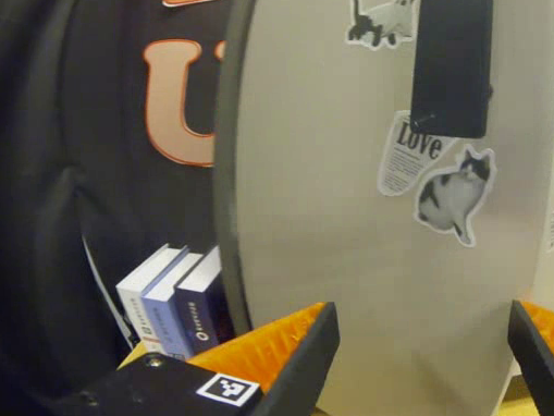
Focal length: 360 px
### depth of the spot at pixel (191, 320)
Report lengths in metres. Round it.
Somewhere near 0.37 m.

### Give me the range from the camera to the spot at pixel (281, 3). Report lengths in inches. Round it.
Depth: 8 in.

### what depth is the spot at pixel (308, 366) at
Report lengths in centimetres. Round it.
Roughly 12 cm from the viewpoint.

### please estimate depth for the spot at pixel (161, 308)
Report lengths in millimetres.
Somewhere near 359 mm.

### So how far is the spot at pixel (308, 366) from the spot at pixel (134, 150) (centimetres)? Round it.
Close to 80 cm.

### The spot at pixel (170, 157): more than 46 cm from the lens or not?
Yes.

